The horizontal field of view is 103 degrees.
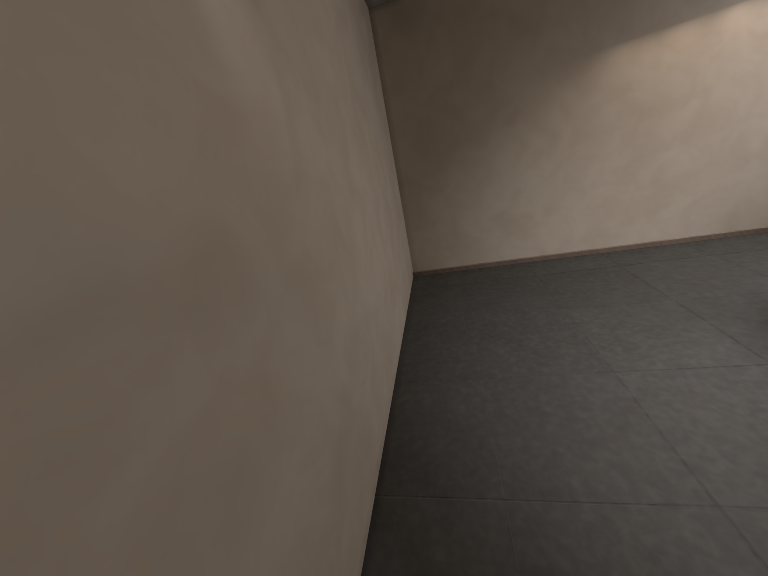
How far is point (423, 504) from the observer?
1416 mm

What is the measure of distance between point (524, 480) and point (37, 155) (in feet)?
6.065

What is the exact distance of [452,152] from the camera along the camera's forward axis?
341.9cm

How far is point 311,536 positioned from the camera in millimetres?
899

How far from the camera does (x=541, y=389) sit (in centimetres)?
189.5

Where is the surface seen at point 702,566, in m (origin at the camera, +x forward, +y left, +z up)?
(1.054, -1.101, -0.962)

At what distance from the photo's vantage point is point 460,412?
1.856 meters

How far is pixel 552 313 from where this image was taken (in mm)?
2624

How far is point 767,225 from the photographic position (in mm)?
3249

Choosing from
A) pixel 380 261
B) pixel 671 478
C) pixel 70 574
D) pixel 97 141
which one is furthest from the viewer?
pixel 380 261

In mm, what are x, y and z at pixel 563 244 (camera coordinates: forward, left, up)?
(3647, -2146, 520)

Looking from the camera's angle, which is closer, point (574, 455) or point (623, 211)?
point (574, 455)

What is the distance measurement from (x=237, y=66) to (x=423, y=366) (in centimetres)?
203.7

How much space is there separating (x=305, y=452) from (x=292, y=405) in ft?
0.538

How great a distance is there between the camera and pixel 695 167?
3.135m

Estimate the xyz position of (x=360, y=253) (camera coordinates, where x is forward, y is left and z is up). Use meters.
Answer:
(1.744, 0.134, 0.197)

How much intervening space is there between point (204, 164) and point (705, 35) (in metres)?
4.338

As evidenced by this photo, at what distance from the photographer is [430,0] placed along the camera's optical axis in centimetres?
290.9

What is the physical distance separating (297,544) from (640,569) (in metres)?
1.205

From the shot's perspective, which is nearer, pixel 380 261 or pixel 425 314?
pixel 380 261

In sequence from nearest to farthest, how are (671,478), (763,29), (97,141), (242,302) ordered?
(97,141)
(242,302)
(671,478)
(763,29)

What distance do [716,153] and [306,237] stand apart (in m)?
4.277

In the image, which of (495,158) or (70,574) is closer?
(70,574)
